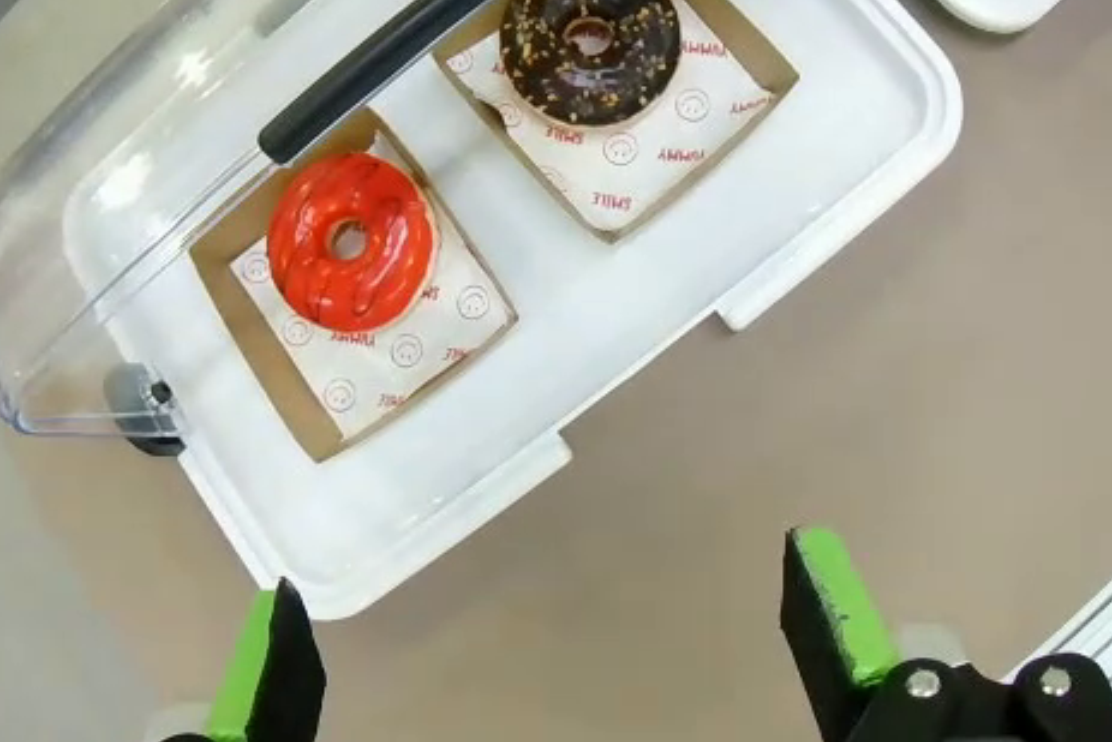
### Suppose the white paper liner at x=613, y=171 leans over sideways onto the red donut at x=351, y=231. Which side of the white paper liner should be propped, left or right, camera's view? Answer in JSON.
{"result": "left"}

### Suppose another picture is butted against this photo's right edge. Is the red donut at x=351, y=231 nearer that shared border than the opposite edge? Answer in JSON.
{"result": "no"}

